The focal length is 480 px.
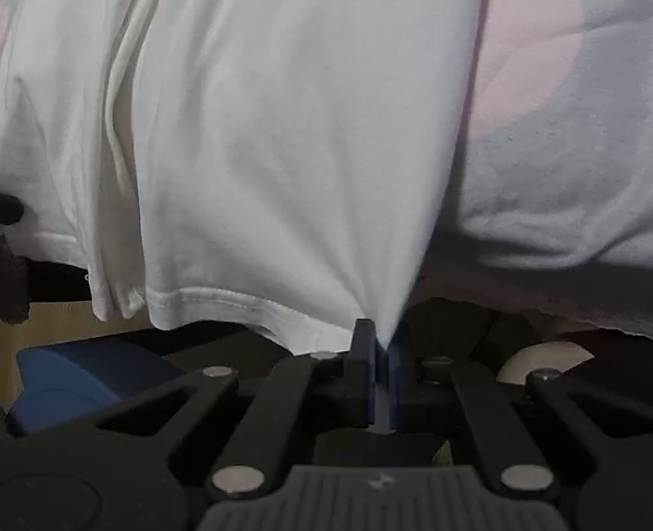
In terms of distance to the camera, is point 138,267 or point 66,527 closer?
point 66,527

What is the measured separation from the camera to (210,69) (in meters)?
0.16

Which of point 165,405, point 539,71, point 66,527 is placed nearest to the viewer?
point 66,527

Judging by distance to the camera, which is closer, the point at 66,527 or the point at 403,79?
the point at 66,527

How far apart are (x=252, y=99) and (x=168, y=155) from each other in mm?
42

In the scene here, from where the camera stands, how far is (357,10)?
0.13 metres

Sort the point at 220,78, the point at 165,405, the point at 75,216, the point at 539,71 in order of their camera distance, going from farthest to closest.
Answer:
the point at 75,216, the point at 220,78, the point at 539,71, the point at 165,405

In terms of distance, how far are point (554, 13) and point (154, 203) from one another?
5.55 inches

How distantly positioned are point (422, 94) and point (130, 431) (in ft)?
0.33

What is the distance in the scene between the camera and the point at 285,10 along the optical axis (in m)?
0.14

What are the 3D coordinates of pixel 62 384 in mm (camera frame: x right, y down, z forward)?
(-149, 68, 242)

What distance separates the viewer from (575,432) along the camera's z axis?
65 millimetres

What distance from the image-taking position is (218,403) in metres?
0.08

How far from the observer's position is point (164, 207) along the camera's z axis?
159mm

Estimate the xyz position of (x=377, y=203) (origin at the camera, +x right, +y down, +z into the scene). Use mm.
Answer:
(13, -15, 122)

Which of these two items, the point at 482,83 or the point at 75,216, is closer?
the point at 482,83

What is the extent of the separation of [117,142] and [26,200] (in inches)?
3.65

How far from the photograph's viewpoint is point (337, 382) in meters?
0.10

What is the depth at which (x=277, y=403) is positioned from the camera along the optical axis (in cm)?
8.2

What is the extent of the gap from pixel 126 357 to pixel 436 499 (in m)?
0.26

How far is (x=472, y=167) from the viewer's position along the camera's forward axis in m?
0.12

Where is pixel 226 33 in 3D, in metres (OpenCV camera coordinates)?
(-0.036, -0.078, 0.153)

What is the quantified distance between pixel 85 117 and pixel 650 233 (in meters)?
0.21
